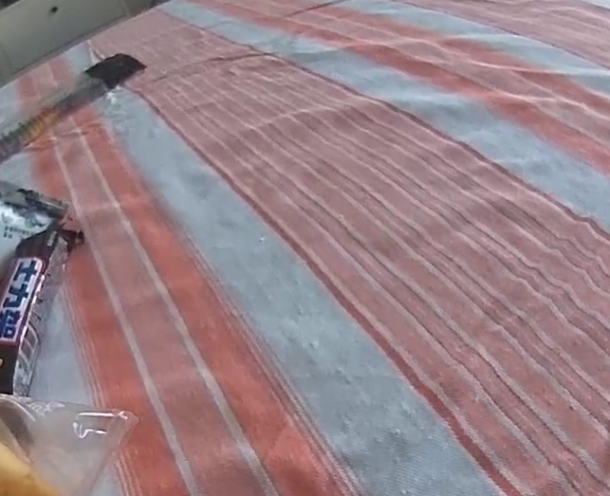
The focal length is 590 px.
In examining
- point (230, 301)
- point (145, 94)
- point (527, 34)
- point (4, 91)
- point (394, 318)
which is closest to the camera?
point (394, 318)

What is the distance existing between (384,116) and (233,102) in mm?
93

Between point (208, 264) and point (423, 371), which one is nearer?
point (423, 371)

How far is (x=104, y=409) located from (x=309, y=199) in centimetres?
10.6

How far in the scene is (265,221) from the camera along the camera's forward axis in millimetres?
216

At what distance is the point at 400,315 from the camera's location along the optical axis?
6.47 inches

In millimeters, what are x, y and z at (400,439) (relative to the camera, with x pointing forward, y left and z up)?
(133, -23, -45)

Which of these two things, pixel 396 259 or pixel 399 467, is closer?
pixel 399 467

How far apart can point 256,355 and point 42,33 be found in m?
2.752

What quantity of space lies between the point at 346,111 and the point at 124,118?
5.80 inches

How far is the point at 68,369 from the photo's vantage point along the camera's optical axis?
7.15 inches

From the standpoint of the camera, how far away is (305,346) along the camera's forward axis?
16.4cm

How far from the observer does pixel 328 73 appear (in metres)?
0.310

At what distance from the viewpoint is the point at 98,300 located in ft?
0.676

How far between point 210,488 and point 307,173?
136 millimetres

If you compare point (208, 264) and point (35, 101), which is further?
point (35, 101)

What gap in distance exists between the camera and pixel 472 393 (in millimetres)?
138

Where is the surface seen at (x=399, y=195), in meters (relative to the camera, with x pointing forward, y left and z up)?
(0.208, -0.034, 0.019)

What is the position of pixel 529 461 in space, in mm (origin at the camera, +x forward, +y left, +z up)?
(120, -52, -47)

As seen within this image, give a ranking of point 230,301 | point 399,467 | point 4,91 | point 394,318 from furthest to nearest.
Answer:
point 4,91, point 230,301, point 394,318, point 399,467

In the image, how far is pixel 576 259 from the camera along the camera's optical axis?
0.164 meters

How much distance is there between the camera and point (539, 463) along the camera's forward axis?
119 millimetres

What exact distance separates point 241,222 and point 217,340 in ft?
0.194
